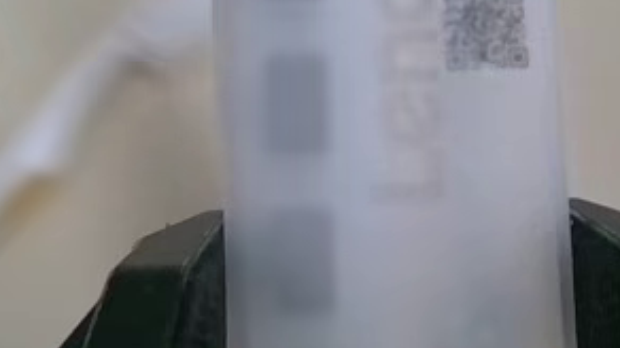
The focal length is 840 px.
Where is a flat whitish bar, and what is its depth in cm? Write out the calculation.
Location: (391, 79)
Edge pixels: (227, 165), (558, 148)
Span in pixels = √((558 - 227)² + (165 - 148)²) = 331 px
Physical span ≈ 3.6 cm
Distance from the camera = focal length × physical span / span in pixels = 840 × 3.6 / 331 = 9.1 cm
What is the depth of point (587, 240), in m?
0.086
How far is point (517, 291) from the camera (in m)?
0.090
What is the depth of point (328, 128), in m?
0.091
